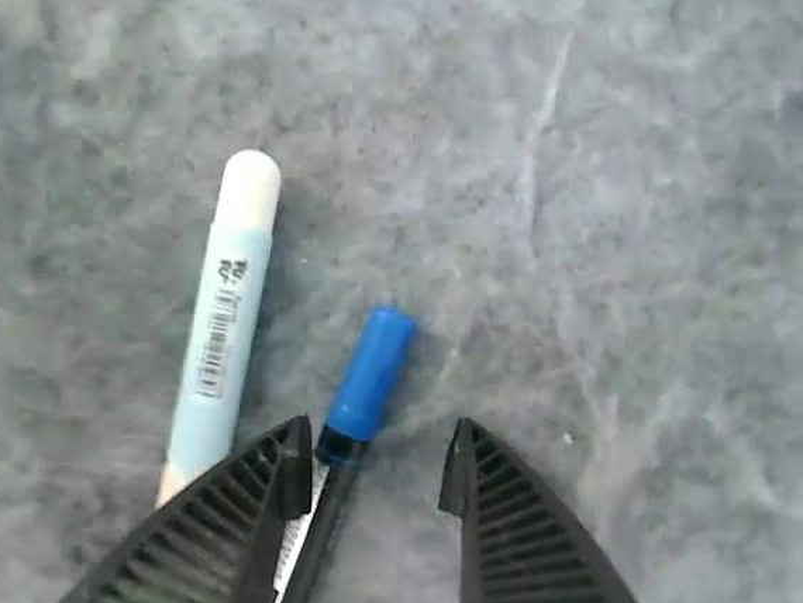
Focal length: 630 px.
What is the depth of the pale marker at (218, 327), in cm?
12.2
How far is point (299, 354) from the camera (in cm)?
13.4
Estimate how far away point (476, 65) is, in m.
0.130
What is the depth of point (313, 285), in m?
0.134
